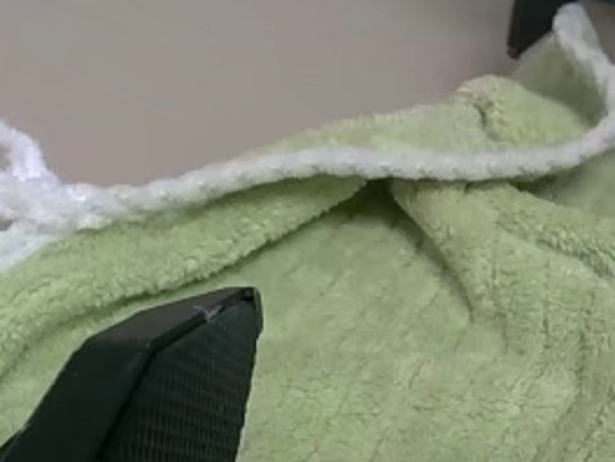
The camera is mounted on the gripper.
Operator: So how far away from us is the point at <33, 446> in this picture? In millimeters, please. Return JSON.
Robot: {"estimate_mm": 70}
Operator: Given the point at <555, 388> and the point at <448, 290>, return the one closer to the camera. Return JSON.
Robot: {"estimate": "point at <555, 388>"}
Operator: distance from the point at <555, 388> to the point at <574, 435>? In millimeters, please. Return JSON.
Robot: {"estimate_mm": 16}
